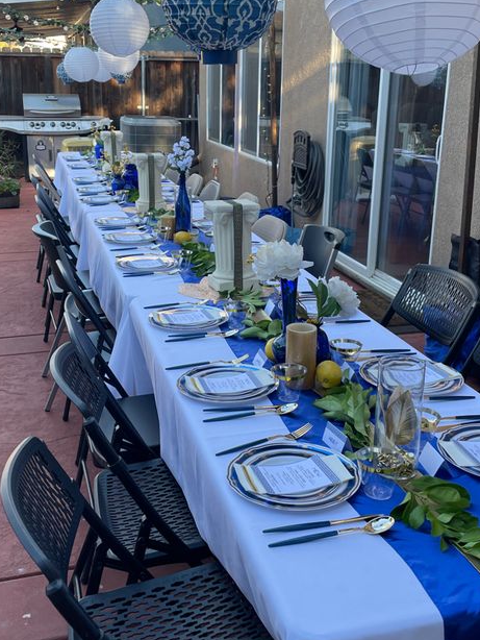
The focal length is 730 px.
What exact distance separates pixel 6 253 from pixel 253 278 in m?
4.53

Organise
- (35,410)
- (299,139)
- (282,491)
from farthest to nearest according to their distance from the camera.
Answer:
(299,139)
(35,410)
(282,491)

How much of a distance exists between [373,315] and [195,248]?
1780 millimetres

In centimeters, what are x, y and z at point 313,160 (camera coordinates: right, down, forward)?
(66, -143, 651)

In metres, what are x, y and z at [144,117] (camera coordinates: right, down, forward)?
(-1.61, -3.40, 12.11)

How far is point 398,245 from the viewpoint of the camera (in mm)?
5440

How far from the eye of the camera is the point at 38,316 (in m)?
5.17

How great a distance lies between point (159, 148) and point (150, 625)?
10378 millimetres

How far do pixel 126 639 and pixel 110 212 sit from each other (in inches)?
147

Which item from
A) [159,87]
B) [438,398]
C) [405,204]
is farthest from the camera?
[159,87]

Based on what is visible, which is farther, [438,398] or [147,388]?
[147,388]

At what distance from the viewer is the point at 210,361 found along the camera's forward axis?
2324 millimetres

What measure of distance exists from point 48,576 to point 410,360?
1094mm

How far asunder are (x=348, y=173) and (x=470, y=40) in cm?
404

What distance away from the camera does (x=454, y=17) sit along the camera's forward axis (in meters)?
2.01

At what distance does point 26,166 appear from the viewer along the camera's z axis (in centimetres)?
1217

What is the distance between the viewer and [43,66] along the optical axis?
12.9 meters

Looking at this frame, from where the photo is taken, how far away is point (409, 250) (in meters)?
5.29

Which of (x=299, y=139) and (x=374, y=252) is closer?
(x=374, y=252)

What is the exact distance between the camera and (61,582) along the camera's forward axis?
4.17 ft

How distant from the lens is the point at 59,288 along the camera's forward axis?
14.0ft

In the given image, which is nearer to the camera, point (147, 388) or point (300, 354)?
point (300, 354)

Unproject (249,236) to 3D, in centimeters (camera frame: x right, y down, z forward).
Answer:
(4, -37, 322)
